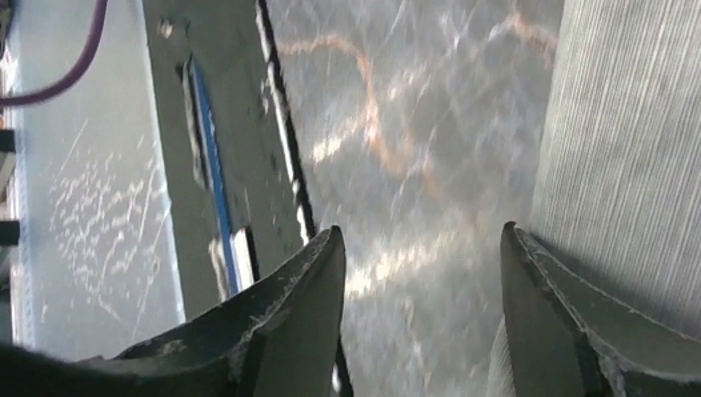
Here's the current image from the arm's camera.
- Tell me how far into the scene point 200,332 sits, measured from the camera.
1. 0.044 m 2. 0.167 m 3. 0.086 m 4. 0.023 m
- 3
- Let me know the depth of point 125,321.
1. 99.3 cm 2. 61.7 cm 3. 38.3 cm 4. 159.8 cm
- 3
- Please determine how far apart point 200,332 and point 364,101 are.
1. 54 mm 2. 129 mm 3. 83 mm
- 2
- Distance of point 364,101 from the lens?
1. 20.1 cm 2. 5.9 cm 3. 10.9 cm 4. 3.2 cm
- 1
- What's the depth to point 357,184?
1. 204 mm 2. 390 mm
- 1
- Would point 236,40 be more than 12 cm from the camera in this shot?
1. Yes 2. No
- 1
